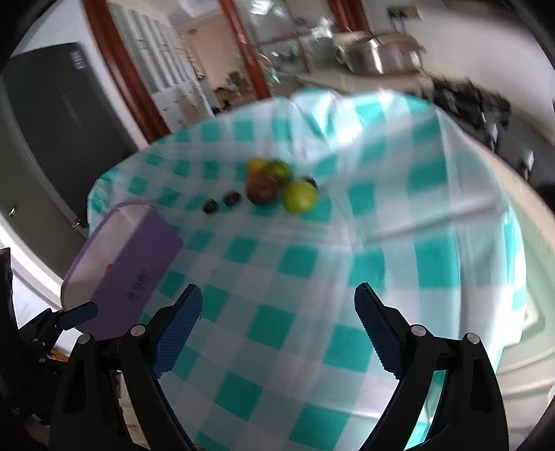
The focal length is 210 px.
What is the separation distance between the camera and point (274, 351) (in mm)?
250

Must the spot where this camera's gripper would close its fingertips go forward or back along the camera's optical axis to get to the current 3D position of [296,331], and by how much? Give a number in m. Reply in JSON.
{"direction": "forward", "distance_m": 0.133}

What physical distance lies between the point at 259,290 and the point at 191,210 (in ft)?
1.065

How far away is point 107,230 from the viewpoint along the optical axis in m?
0.460

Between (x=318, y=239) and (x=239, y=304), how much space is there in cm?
16.5

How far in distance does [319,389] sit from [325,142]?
1.469 ft

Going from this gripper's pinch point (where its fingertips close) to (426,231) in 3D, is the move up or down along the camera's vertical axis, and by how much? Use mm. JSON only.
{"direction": "up", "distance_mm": 35}

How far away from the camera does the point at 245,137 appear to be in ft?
1.637

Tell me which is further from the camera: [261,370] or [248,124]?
[248,124]

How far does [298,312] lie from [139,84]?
1515 mm

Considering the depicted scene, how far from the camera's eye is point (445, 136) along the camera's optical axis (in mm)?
209

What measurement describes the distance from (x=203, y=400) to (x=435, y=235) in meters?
0.360

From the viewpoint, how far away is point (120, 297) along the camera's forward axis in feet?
0.987

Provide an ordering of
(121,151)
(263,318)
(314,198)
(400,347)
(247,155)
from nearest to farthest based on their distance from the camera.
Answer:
(400,347) → (263,318) → (314,198) → (247,155) → (121,151)

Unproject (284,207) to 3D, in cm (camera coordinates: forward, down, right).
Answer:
(42.8, -4.5, 1.2)

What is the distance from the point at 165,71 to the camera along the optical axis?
1492 mm

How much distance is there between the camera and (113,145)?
876 millimetres

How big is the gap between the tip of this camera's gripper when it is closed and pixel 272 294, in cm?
19.0

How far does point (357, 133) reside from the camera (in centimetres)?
38.9

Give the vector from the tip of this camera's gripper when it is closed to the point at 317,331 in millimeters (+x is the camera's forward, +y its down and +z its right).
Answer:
(124, 94, 50)

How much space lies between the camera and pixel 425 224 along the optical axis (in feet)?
0.641

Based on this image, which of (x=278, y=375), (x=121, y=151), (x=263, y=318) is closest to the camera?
(x=278, y=375)

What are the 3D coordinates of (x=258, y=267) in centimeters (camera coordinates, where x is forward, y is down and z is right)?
(34.9, 6.1, -3.3)

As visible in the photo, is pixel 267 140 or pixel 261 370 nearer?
pixel 261 370

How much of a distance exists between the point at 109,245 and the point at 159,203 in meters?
0.199

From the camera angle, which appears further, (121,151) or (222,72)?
(222,72)

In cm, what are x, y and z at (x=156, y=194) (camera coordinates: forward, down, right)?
(55.3, -10.6, -36.0)
